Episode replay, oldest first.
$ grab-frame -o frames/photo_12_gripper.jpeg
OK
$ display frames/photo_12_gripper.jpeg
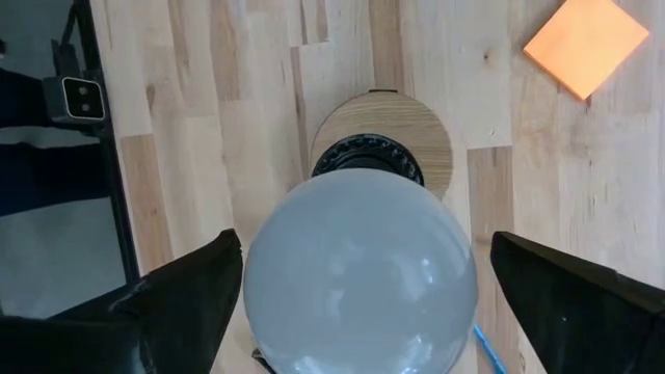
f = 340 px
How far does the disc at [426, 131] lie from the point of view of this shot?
Estimated at 12.5 inches.
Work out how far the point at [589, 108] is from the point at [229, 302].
That's roughly 14.6 inches.
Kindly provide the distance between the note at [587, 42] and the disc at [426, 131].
Estimated: 6.6 inches.
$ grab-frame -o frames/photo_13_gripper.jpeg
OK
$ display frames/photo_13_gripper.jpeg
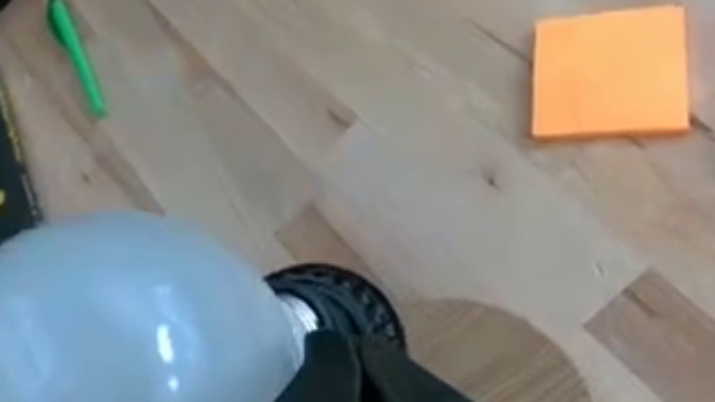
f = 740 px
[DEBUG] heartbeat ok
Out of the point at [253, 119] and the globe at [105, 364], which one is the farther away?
The point at [253, 119] sits farther back.
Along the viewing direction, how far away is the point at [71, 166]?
Roughly 20.3 inches.
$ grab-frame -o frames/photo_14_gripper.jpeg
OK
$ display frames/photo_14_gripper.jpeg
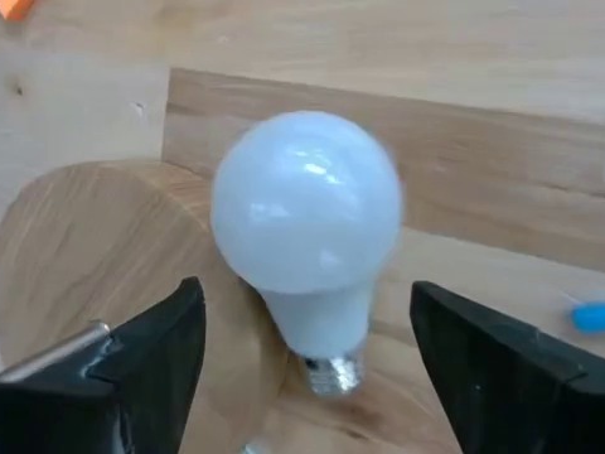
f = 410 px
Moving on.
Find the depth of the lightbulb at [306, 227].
The depth is 4.3 inches.
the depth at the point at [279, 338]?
It's 6.1 inches away.
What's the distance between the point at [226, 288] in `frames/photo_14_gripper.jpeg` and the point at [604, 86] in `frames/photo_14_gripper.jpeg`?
Looks like 5.2 inches.
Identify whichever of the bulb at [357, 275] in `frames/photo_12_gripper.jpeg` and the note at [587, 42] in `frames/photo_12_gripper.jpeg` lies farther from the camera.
That would be the note.
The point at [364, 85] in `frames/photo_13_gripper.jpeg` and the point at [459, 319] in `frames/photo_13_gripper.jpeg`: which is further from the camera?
The point at [364, 85] in `frames/photo_13_gripper.jpeg`, I'd say.
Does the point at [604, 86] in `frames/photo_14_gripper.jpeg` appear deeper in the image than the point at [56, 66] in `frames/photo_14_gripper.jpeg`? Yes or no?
no
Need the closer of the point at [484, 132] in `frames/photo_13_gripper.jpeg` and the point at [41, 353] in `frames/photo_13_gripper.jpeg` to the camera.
The point at [41, 353] in `frames/photo_13_gripper.jpeg`, by the look of it.
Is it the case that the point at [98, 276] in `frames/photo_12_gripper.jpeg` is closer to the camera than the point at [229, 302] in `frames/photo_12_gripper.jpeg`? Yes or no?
no
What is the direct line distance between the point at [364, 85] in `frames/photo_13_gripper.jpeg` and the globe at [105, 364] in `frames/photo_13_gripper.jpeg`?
Roughly 15.2 inches.
